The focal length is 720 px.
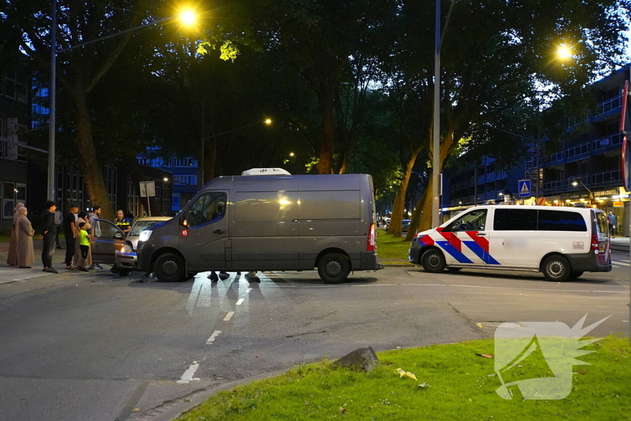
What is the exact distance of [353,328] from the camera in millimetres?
9548

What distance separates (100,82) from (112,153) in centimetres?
341

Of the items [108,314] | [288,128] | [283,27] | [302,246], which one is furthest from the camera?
[288,128]

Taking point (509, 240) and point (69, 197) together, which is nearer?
point (509, 240)

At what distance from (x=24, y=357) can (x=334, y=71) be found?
78.7 feet

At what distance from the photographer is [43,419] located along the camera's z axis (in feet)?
17.4

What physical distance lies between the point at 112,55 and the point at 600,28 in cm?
1780

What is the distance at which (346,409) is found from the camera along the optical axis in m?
5.04

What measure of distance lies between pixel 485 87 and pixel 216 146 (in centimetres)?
1822

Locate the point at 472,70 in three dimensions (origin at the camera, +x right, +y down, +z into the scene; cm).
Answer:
(633, -565, 2886)

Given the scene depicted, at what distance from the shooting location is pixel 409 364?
6.57 meters

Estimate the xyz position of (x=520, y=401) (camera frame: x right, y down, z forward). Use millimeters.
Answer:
(1481, 1377, 5179)

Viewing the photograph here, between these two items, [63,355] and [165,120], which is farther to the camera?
[165,120]

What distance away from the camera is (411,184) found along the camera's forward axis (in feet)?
249

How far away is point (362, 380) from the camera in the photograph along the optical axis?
5864 millimetres

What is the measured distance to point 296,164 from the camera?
2326 inches

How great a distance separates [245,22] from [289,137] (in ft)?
63.1

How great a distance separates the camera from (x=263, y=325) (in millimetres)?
9909

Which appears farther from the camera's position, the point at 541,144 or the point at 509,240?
the point at 541,144

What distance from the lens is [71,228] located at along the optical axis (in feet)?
61.7

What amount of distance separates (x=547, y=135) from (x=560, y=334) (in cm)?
2841

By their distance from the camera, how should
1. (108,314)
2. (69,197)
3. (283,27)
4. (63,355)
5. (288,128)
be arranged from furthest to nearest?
(69,197), (288,128), (283,27), (108,314), (63,355)

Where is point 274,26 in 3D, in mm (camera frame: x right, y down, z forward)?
(-1456, -6543, 25543)
